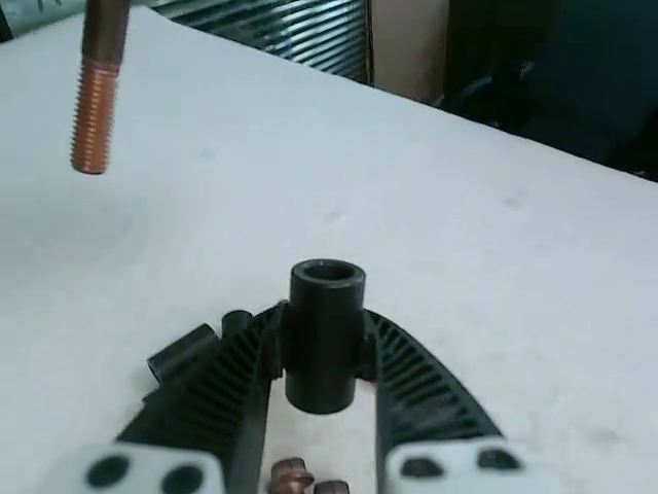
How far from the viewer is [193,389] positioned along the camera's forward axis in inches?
3.76

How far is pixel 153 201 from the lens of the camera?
1.139 feet

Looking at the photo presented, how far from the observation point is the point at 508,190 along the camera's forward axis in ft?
1.209

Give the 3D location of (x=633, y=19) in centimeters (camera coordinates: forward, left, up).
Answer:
(48.4, -31.0, 24.0)

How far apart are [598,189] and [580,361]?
0.179m

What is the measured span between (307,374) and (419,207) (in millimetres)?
242

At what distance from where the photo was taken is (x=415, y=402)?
0.093 metres

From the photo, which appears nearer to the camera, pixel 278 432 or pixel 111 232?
pixel 278 432

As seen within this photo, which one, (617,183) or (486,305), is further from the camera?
(617,183)

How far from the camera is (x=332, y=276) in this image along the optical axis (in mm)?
132

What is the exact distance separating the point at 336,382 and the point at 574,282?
0.227m

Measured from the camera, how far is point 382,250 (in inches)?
12.29

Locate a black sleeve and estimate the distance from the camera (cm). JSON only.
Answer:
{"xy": [325, 308], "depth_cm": 11.8}

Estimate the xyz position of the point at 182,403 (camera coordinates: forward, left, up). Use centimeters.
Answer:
(9.1, 3.1, -3.1)

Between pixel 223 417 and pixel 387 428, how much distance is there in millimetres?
31

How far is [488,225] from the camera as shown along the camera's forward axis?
33.5cm

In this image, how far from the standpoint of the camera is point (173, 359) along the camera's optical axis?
23.3cm

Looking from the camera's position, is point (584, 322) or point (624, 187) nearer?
point (584, 322)
